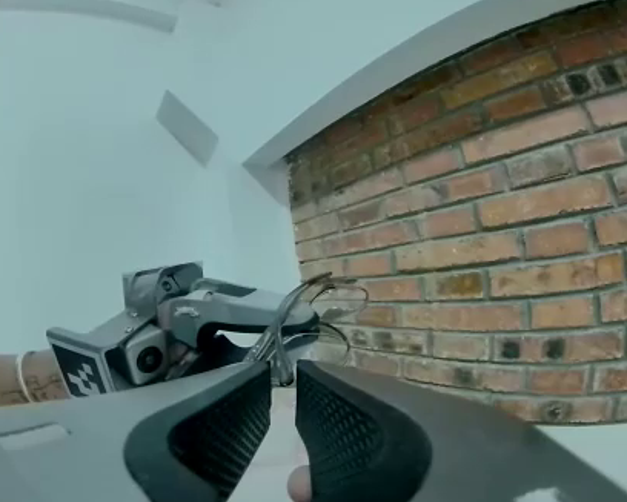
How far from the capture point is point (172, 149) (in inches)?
22.65

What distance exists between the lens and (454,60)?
35.7 centimetres

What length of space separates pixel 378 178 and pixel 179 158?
556 mm

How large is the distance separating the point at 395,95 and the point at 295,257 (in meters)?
0.51

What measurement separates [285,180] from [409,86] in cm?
44.3

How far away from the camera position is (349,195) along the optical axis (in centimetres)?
56.7

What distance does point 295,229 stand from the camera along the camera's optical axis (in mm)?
709

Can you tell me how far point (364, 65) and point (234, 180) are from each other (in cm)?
44.6

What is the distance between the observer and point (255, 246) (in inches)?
25.14

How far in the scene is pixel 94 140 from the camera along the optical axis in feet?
1.42

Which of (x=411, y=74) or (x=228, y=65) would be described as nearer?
(x=411, y=74)

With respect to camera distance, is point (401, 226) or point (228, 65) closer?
point (401, 226)

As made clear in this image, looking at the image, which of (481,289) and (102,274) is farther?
(102,274)

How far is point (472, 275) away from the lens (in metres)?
0.38

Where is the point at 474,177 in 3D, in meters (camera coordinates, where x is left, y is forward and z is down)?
(-0.293, 0.371, -0.131)

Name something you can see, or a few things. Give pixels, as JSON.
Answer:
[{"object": "glasses", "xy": [317, 297]}]

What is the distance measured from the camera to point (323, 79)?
15.60 inches

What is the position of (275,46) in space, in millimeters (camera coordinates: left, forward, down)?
(84, 478, -530)
